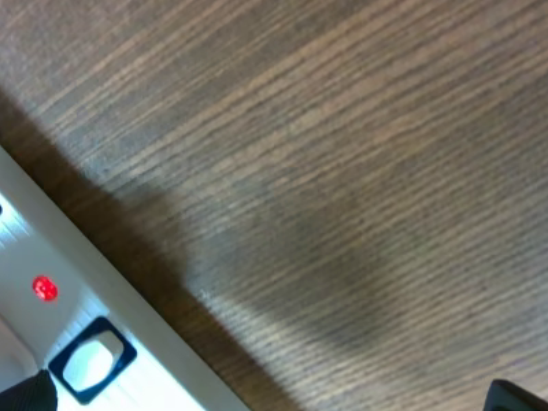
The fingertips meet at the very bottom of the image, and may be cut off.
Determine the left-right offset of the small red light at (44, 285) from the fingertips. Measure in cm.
left: 6.0 cm
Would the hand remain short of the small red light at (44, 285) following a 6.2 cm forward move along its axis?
no
